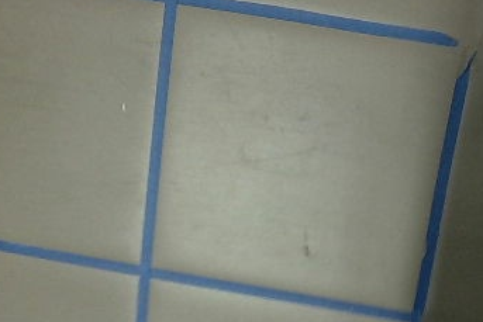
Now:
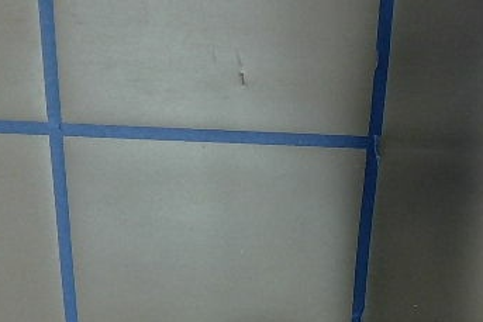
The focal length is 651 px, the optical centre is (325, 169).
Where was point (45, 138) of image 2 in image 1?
[136, 278]
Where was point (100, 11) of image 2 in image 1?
[197, 183]
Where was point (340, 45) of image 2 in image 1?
[394, 233]
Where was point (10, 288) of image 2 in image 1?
out of view
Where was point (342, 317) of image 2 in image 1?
out of view
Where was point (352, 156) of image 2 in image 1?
out of view
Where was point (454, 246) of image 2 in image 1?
out of view
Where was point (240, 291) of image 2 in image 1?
out of view
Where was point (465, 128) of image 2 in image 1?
out of view
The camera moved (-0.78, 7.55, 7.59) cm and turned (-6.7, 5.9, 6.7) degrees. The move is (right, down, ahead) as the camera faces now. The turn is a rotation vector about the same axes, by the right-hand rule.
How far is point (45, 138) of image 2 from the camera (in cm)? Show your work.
Match in image 1: (136, 278)
Lens distortion: small
Without the rotation = (136, 278) rotated by (6.7, -5.9, -6.7) degrees = (74, 229)
Parallax in y = 229 − 138 = 91 px
Pixels from centre = 229 − 169 = 60 px
Depth = (focal length × move down − pixels from centre × move ahead) / parallax = (651 × 7.55 − 60 × 7.59) / 91 = (4915.05 − 455.4) / 91 = 4459.65 / 91 = 49.0 cm
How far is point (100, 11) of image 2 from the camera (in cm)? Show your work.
Match in image 1: (197, 183)
Lens distortion: small
Without the rotation = (197, 183) rotated by (6.7, -5.9, -6.7) degrees = (123, 125)
Parallax in y = 125 − 11 = 114 px
Pixels from centre = 125 − 169 = -44 px
Depth = (focal length × move down − pixels from centre × move ahead) / parallax = (651 × 7.55 − (-44) × 7.59) / 114 = (4915.05 − (-333.96)) / 114 = 5249.01 / 114 = 46.0 cm
